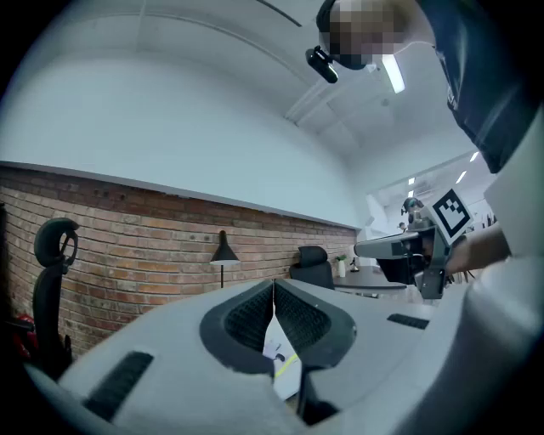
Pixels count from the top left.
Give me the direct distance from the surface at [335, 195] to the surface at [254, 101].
distance from the surface at [335, 195] to the surface at [254, 101] is roughly 1615 millimetres
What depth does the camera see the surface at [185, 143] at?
In this image, the depth of the surface at [185, 143] is roughly 644 millimetres.
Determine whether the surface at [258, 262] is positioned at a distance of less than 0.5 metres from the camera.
No.
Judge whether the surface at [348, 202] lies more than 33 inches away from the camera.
Yes.
